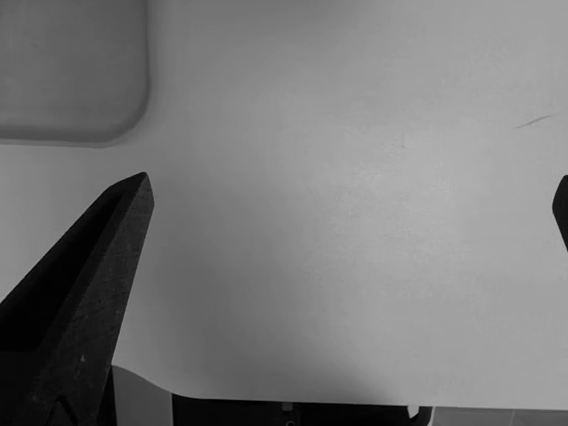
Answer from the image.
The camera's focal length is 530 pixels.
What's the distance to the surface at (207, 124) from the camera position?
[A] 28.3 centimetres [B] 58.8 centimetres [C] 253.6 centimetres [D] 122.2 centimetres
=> [A]
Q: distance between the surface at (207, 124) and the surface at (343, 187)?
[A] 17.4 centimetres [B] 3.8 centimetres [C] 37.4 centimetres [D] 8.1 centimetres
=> [D]
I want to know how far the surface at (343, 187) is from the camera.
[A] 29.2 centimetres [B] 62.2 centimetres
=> [A]
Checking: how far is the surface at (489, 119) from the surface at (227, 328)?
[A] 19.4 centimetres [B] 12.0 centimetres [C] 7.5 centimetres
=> [A]
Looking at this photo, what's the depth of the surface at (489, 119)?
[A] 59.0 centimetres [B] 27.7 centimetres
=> [B]
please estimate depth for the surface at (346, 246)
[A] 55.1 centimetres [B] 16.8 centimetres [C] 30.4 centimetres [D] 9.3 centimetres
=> [C]
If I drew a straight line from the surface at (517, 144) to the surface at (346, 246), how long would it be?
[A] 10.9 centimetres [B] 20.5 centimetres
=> [A]
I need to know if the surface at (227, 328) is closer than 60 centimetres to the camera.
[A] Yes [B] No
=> [A]
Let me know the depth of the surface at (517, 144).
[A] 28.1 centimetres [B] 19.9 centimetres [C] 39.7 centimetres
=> [A]
